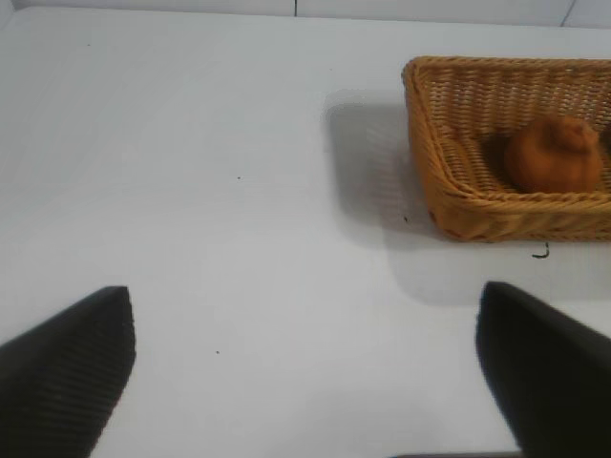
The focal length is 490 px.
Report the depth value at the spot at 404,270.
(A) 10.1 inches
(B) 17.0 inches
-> (B) 17.0 inches
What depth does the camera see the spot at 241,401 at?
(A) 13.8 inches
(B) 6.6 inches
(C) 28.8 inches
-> (A) 13.8 inches
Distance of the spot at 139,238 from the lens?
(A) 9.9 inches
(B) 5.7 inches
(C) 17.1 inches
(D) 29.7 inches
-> (C) 17.1 inches
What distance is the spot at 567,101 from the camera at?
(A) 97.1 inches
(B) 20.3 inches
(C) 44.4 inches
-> (B) 20.3 inches
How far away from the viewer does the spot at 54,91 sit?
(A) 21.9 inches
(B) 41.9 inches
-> (A) 21.9 inches
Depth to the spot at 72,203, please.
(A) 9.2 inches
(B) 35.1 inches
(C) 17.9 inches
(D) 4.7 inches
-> (C) 17.9 inches
